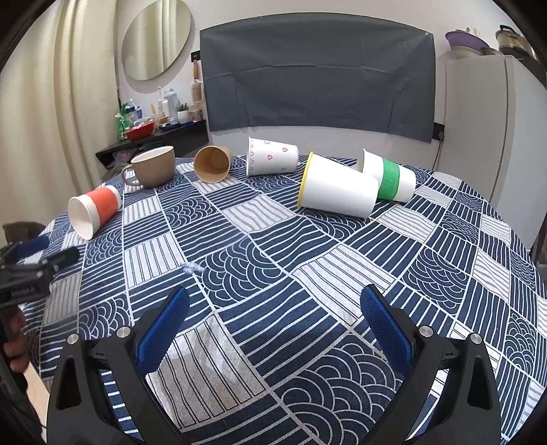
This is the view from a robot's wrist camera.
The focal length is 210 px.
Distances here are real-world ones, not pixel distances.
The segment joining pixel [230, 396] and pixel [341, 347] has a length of 8.3 centimetres.
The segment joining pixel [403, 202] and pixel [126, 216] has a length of 46.3 centimetres.
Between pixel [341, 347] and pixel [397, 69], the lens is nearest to pixel [341, 347].
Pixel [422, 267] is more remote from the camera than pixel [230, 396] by 7.8 centimetres.
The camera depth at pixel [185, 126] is 85.5 centimetres.
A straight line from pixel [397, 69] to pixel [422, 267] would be 97.1 centimetres long.
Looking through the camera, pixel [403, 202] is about 29.0 centimetres away.
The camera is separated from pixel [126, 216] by 29.8 centimetres.
